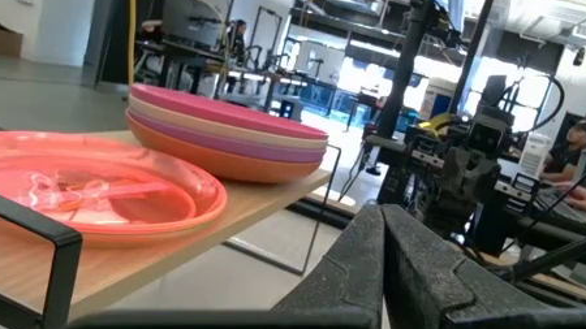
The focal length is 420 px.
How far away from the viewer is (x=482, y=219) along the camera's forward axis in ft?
3.315

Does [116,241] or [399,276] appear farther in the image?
[116,241]

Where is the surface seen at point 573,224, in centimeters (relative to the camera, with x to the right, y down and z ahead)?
(68.1, 14.7, 94.7)

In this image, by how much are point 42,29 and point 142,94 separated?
6.134 meters

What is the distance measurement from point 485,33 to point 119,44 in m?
4.613

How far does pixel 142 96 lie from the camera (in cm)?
36.9

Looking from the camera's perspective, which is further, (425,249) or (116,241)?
(116,241)

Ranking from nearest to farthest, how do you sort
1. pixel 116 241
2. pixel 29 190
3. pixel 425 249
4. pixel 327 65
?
pixel 425 249, pixel 116 241, pixel 29 190, pixel 327 65

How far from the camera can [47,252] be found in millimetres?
206

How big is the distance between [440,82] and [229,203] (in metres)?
1.092

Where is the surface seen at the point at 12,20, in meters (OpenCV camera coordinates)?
(-3.416, -1.779, 5.543)

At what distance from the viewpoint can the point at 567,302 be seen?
0.665 m

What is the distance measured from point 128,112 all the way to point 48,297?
0.243 metres

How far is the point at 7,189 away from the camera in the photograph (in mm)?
248

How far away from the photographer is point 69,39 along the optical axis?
222.04 inches

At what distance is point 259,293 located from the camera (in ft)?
1.662

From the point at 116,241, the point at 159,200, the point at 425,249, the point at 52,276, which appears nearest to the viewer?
the point at 425,249

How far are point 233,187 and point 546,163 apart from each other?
3351 mm

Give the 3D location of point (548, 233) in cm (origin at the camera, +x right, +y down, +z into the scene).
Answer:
(61.5, 16.7, 94.6)

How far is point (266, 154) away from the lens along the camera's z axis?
35.8 centimetres

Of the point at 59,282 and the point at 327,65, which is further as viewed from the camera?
the point at 327,65

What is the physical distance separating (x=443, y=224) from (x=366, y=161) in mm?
467

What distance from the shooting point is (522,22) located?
4.151m
